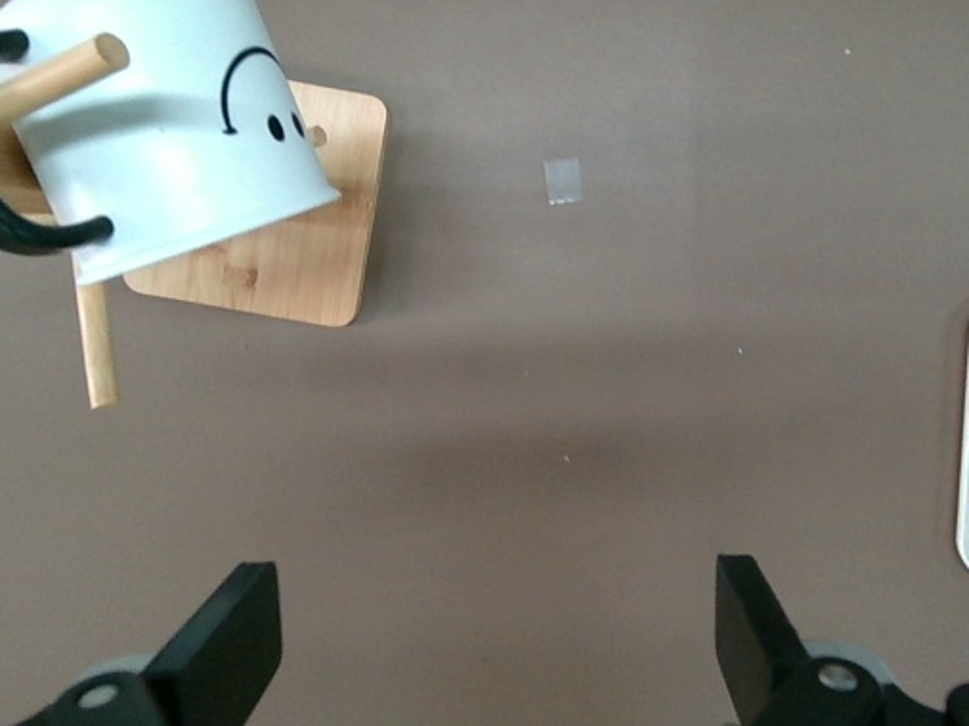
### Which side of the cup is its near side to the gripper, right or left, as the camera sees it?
Right.

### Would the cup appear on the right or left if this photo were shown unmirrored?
Left.

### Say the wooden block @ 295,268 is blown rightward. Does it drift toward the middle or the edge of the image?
The middle.

